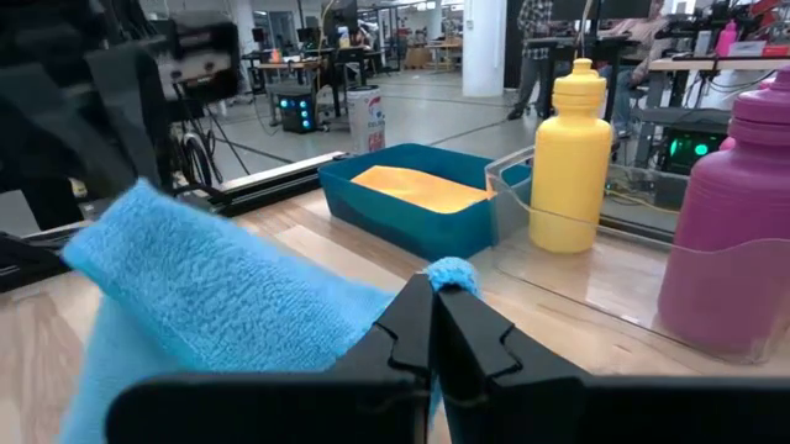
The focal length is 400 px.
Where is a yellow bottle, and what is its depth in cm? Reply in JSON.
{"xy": [574, 135], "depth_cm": 38.7}
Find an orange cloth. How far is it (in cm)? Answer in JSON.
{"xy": [435, 193], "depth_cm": 55.4}
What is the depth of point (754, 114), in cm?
24.4
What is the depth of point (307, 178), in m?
0.687
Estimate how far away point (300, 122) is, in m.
4.646
